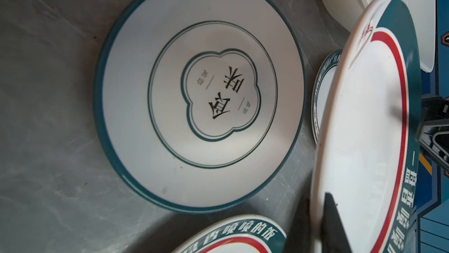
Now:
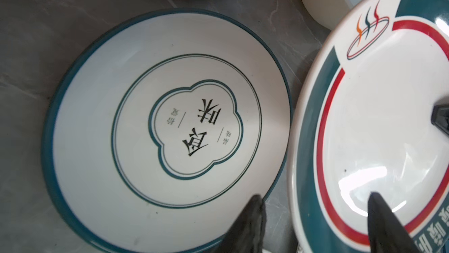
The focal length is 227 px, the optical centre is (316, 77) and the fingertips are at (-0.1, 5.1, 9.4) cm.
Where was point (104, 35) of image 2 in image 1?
out of view
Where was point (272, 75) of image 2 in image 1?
[291, 56]
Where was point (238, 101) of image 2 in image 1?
[259, 75]
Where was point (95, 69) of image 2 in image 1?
[142, 19]
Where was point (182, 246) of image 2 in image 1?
[202, 203]
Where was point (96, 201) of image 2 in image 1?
[132, 144]
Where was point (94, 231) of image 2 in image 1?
[130, 172]
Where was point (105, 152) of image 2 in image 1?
[142, 100]
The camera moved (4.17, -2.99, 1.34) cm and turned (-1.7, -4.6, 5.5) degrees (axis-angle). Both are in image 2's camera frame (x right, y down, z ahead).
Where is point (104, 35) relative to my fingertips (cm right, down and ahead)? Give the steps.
In image 1: out of view, so can't triangulate
Estimated depth ≈ 16.2 cm
Right of the camera ≈ -15.1 cm
Down from the camera ≈ -2.8 cm
From the fingertips = (right, down, depth) - fingertips = (-15.1, -2.8, 16.2) - (-0.1, 5.1, 9.4) = (-15.0, -7.9, 6.8) cm
Would the fingertips close on that exact spot? no
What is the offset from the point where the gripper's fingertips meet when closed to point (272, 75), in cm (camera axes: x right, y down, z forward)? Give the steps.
In image 1: (291, 56)
Lens distortion: small
With the camera's turn undone = (291, 56) rotated by (1.7, 4.6, -5.5) degrees = (307, 51)
Shift in x = 307 - 272 = 35 px
Pixels from centre = 307 - 316 = -9 px
Depth = (focal length * move right - pixels from centre * move ahead) / shift = (227 * 4.17 - (-9) * 1.34) / 35 = (946.59 - (-12.06)) / 35 = 958.65 / 35 = 27.4 cm
Right of the camera ≈ -5.2 cm
Down from the camera ≈ -0.1 cm
From the fingertips = (right, down, depth) - fingertips = (-5.2, -0.1, 27.4) - (-0.1, 5.1, 9.4) = (-5.1, -5.2, 18.0) cm
Would the fingertips close on that exact spot? no
